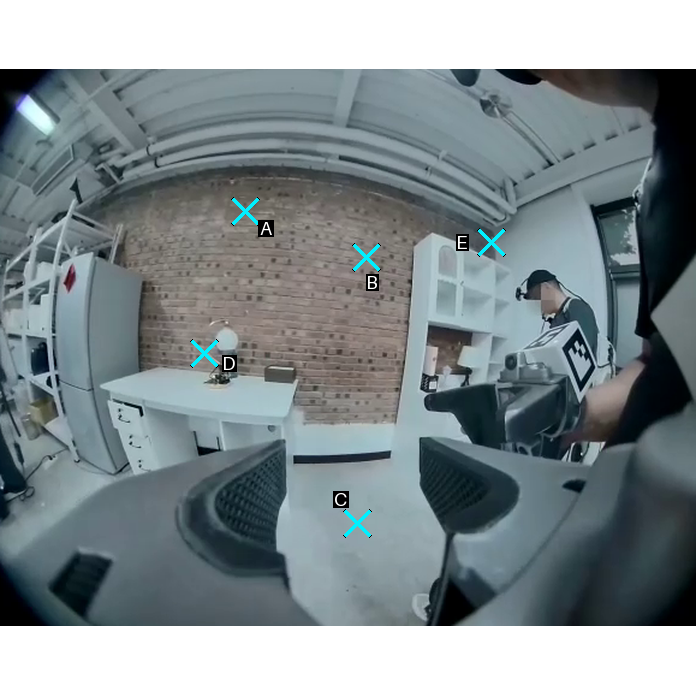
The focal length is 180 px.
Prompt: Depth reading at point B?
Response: About 1.36 m.

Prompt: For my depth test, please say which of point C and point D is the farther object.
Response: Point D.

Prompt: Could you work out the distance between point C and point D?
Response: About 1.60 m.

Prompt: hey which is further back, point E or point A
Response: Point E.

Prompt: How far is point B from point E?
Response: About 1.60 m.

